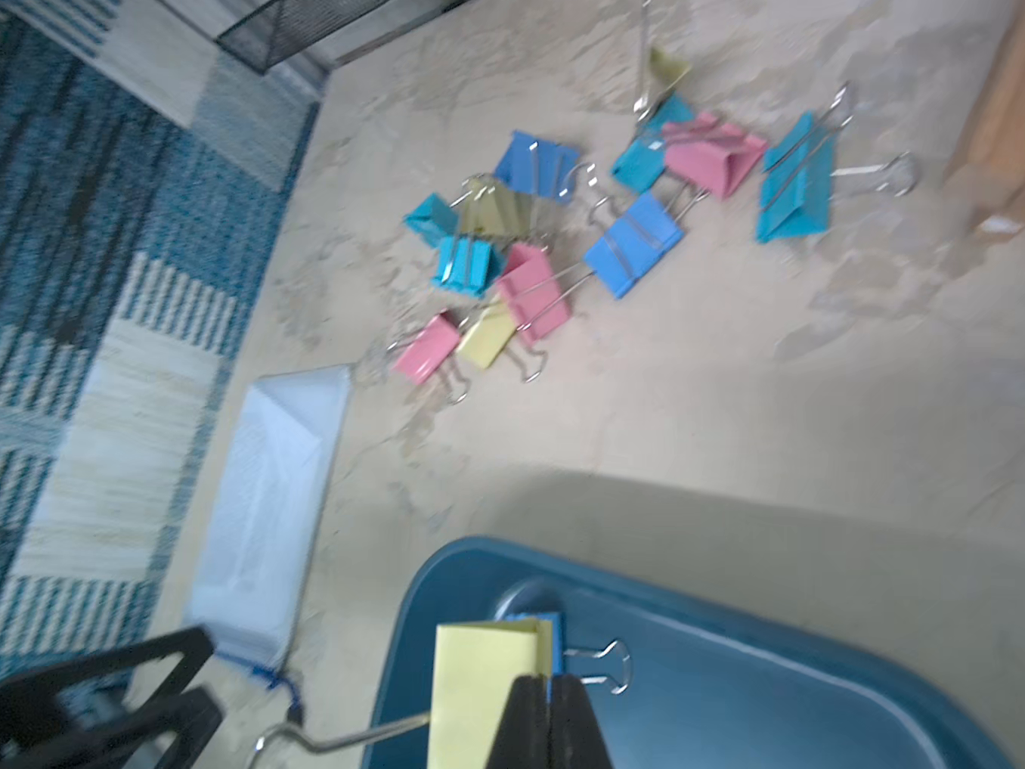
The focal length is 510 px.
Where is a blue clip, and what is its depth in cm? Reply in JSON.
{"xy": [533, 170], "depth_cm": 33.3}
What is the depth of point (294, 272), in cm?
55.4
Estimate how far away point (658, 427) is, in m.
0.281
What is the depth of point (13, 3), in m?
0.459
